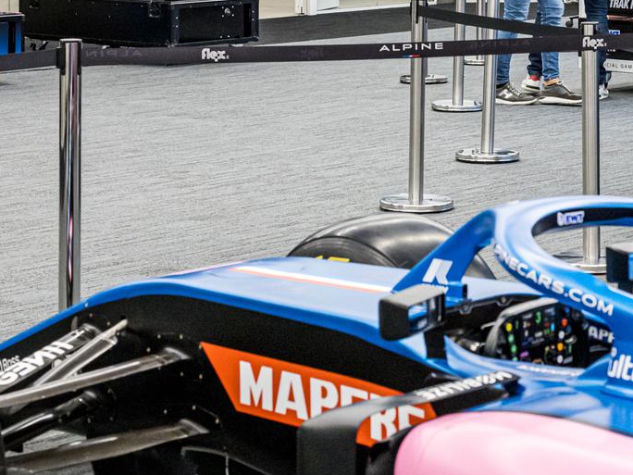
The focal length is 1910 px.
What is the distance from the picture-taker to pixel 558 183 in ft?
27.0

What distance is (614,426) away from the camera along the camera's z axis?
239cm

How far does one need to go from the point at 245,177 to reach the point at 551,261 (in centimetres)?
585

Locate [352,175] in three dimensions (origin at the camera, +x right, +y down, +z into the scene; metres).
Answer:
(0.16, -0.27, 8.52)

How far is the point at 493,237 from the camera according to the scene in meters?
2.81

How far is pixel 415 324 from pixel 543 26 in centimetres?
464

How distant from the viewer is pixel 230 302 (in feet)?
10.9

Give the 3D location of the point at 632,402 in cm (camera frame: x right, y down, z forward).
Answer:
(41, 21, 247)

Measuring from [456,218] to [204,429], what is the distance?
4.02 meters

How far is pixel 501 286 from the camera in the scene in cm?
309

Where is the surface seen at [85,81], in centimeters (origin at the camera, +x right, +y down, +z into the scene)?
(-150, -101, 1269)

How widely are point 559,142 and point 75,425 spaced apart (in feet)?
20.7

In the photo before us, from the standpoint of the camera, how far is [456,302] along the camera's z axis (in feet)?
9.60

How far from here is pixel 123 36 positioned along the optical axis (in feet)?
43.9

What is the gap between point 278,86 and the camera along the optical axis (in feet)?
40.6

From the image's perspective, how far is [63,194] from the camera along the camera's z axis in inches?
196
